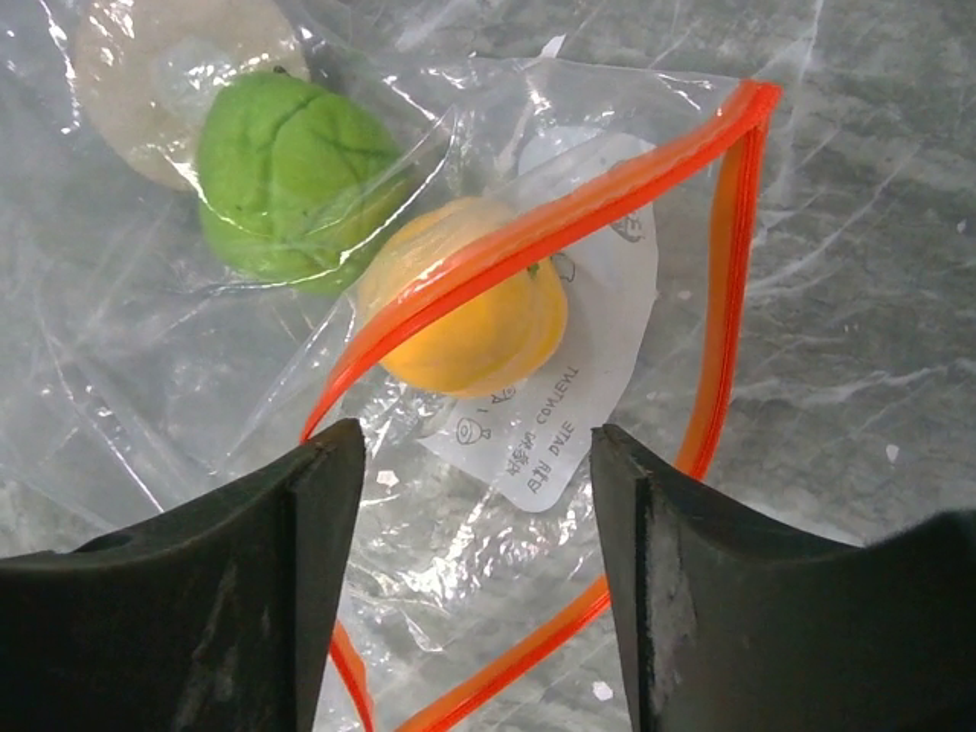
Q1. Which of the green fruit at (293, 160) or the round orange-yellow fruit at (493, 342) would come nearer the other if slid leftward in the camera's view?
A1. The round orange-yellow fruit.

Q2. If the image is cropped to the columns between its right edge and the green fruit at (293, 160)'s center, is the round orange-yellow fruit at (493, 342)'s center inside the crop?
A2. Yes.

